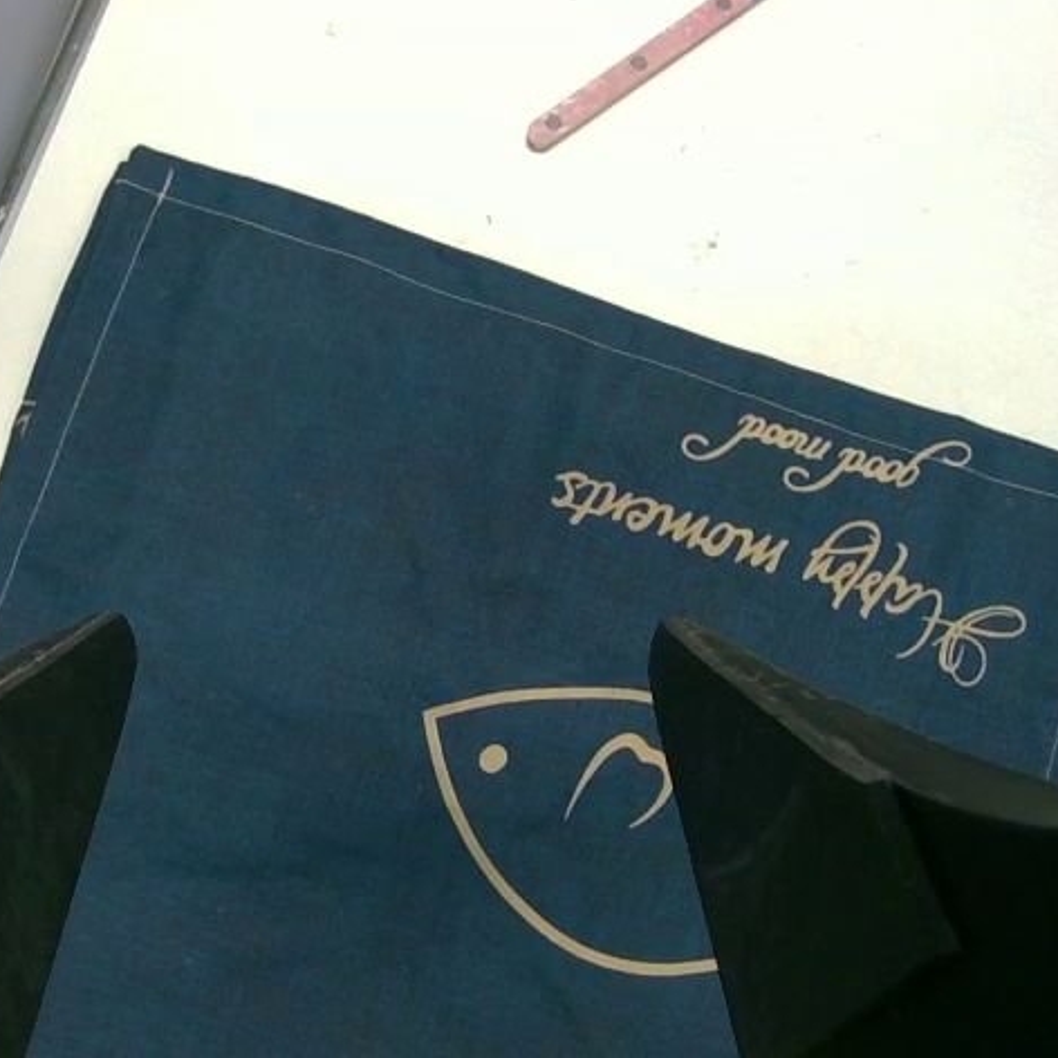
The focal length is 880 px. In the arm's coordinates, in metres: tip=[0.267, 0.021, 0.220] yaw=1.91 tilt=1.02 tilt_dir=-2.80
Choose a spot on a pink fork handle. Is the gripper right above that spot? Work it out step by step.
Pink fork handle: pixel (608, 95)
Going straight down, the gripper lands at: (406, 646)
Offset right in the picture ≈ 0.084 m
Offset up in the picture ≈ 0.235 m
Picture right, in the arm's axes = (cos(yaw), sin(yaw)) = (cos(1.91), sin(1.91)) = (-0.333, 0.943)
Picture up, in the arm's axes = (-sin(yaw), cos(yaw)) = (-0.943, -0.333)
Move = offset right × picture right + offset up × picture up = 0.084 × (-0.333, 0.943) + 0.235 × (-0.943, -0.333) = (-0.250, 0.001) m
New position = tip + move = (0.267, 0.021) + (-0.250, 0.001) = (0.017, 0.022) m
Distance to move = √((-0.250)² + 0.001²) = 0.250 m
Lined up (within 0.02 m)? 0.250 ≥ 0.02, so no
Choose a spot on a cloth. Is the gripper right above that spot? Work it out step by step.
Cloth: pixel (391, 487)
Going straight down, the gripper lands at: (406, 646)
Offset right in the picture ≈ -0.007 m
Offset up in the picture ≈ 0.065 m
Picture right, in the arm's axes = (cos(yaw), sin(yaw)) = (cos(1.91), sin(1.91)) = (-0.333, 0.943)
Picture up, in the arm's axes = (-sin(yaw), cos(yaw)) = (-0.943, -0.333)
Move = offset right × picture right + offset up × picture up = -0.007 × (-0.333, 0.943) + 0.065 × (-0.943, -0.333) = (-0.059, -0.028) m
New position = tip + move = (0.267, 0.021) + (-0.059, -0.028) = (0.208, -0.007) m
Distance to move = √((-0.059)² + (-0.028)²) = 0.065 m
Lined up (within 0.02 m)? 0.065 ≥ 0.02, so no
